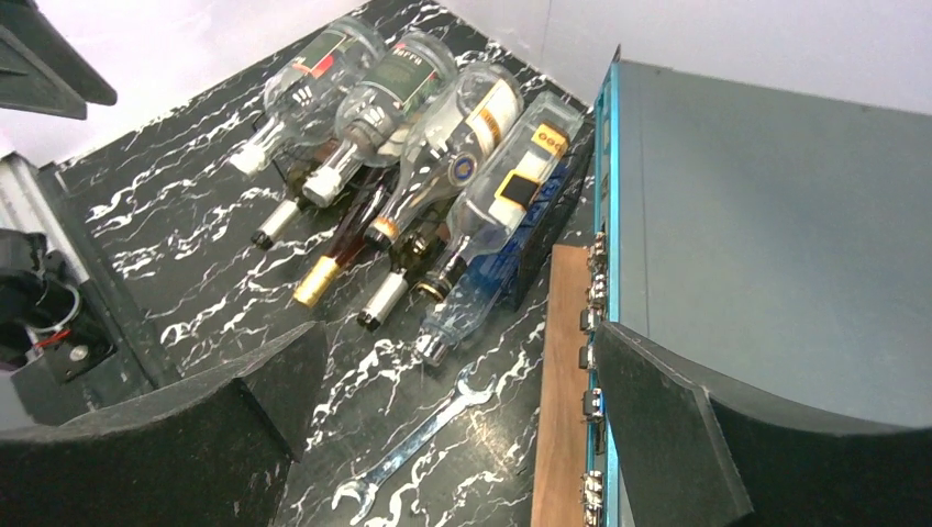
Operator: fingertips to the left of the wrench seen at (361, 488)?
Robot: no
Operator: The wrench seen at (361, 488) won't move. To reach it, does the wine bottle seen at (470, 115) go up or down in the image?
Robot: down
Operator: Say right or left: where are the gripper jaws relative to the wine bottle seen at (470, 115) in the photo?
Robot: left
Operator: Is 50 cm of forward travel enough to carry the fingertips beyond the point where they line up with the wine bottle seen at (470, 115)?
Robot: yes
Operator: If the gripper moves 16 cm straight forward, do its fingertips overshoot the position level with the wrench seen at (361, 488)?
Robot: yes
